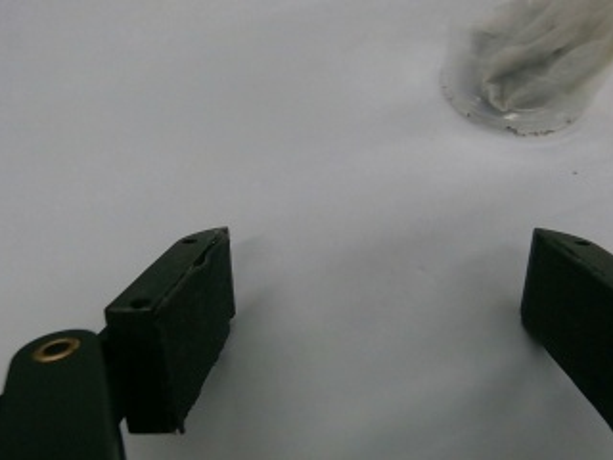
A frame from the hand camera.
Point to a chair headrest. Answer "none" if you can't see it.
none
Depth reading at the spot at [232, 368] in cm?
approximately 10 centimeters
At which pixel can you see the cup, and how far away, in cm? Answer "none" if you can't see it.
[544, 60], 11 centimeters
